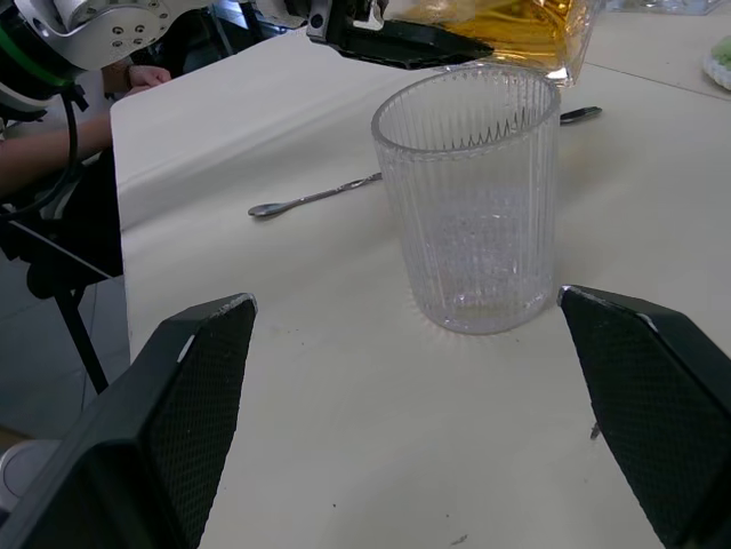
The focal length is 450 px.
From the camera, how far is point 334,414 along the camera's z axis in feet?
0.62

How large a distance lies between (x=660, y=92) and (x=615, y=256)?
175 millimetres

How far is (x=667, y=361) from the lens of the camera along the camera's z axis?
67mm

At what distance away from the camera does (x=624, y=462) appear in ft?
0.27

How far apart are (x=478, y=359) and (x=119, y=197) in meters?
0.34

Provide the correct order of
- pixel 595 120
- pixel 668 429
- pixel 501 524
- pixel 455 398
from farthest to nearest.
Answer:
pixel 595 120, pixel 455 398, pixel 501 524, pixel 668 429

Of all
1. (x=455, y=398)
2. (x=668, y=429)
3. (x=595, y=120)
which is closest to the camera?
(x=668, y=429)

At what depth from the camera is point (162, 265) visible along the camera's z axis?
11.81 inches

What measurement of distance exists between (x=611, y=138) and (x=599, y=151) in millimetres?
16

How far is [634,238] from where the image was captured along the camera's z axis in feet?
0.72

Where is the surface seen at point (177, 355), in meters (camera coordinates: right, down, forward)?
(-0.028, 0.013, 0.067)

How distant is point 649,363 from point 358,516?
0.399 feet

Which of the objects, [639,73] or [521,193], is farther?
[639,73]

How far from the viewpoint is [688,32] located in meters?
0.37

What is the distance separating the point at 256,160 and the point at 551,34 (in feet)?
0.80

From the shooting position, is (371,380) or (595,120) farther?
(595,120)

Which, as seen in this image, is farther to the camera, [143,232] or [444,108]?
[143,232]

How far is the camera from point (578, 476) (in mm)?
149

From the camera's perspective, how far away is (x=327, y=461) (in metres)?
0.17

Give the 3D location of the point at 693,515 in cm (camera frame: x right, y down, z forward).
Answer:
(4.7, 3.5, 6.4)

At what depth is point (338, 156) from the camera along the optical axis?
351 millimetres

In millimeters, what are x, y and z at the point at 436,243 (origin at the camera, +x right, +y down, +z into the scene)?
(28, -11, 178)

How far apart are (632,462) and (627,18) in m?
0.47
